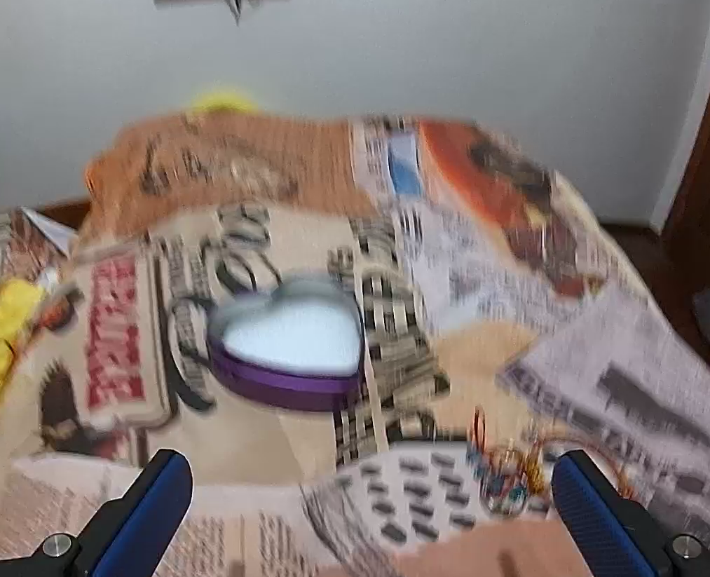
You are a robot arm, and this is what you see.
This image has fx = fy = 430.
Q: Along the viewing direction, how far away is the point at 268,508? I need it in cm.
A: 18.0 centimeters
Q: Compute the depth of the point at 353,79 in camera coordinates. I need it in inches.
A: 51.1 inches
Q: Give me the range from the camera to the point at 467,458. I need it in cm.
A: 18.9 centimeters
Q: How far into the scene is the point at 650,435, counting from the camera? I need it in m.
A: 0.221 meters
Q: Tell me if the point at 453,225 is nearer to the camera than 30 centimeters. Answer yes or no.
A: No
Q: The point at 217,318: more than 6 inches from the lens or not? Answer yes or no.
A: Yes
